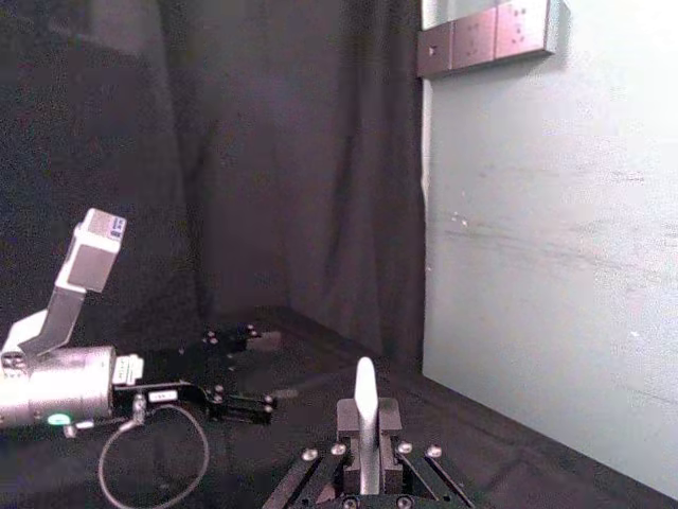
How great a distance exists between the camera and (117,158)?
702 millimetres

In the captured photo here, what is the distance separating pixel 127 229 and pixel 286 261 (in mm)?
318

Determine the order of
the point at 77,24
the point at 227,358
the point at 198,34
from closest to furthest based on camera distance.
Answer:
the point at 227,358
the point at 77,24
the point at 198,34

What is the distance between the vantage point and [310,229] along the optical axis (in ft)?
2.96

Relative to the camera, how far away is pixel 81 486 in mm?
401

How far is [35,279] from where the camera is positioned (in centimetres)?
68.6

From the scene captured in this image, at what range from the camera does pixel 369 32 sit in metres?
0.84

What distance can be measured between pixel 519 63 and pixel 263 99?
46.9 cm

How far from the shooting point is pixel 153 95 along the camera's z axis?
27.88 inches

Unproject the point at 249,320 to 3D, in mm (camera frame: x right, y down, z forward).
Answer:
(-176, 130, 827)

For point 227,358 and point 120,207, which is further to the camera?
point 120,207

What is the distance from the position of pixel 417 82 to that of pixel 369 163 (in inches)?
7.69

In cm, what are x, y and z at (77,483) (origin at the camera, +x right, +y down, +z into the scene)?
(-25.5, 22.2, 40.4)

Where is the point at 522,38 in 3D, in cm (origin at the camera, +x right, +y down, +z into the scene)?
(30.3, -35.6, 68.0)

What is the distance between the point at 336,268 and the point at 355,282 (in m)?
0.06

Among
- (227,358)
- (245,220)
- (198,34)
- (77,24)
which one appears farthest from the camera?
(245,220)

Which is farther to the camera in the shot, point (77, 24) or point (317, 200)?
point (317, 200)

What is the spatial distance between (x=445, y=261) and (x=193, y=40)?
65.3 cm

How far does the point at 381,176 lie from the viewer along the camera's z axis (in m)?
0.90

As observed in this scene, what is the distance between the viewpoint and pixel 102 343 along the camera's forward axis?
74.1cm

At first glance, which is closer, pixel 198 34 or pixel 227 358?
pixel 227 358

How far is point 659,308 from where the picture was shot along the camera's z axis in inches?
24.49

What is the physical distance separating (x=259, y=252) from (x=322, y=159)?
236 millimetres
